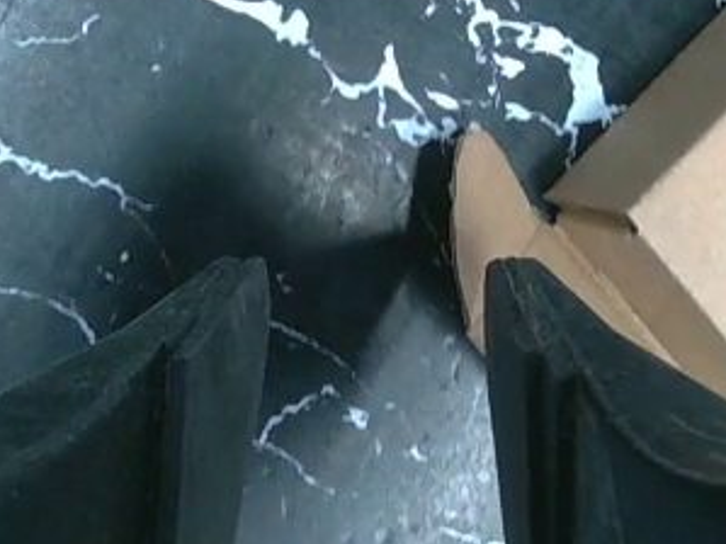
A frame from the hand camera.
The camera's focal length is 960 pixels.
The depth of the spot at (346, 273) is 6.7 inches.
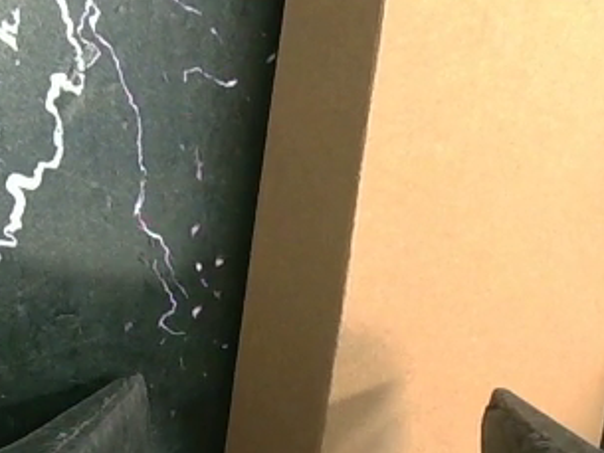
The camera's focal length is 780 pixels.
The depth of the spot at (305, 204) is 6.0 inches.
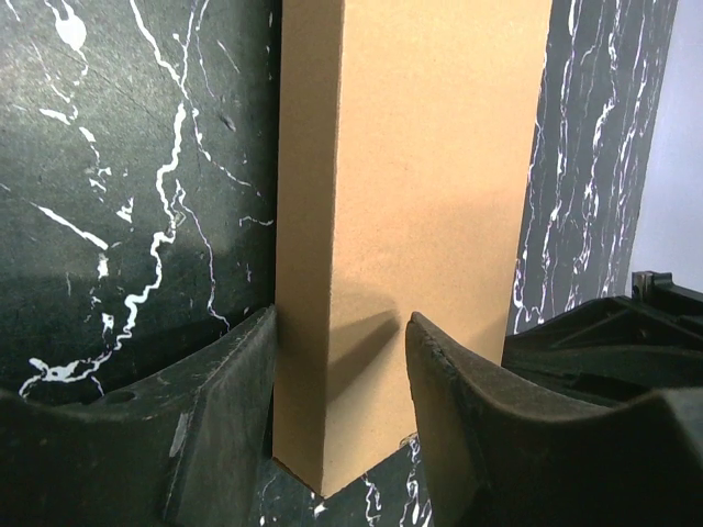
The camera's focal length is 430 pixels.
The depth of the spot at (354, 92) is 4.6 inches.
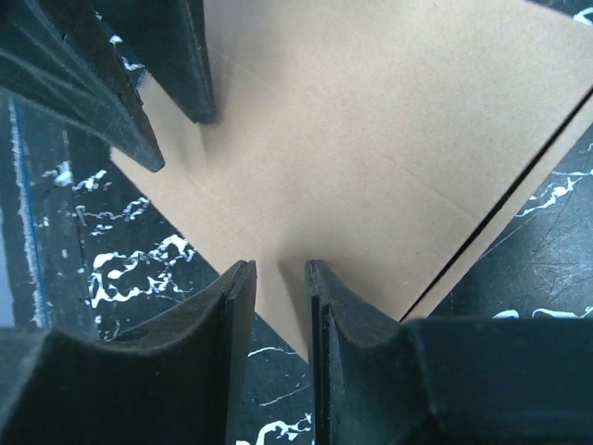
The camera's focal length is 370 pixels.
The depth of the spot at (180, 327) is 3.1 inches.
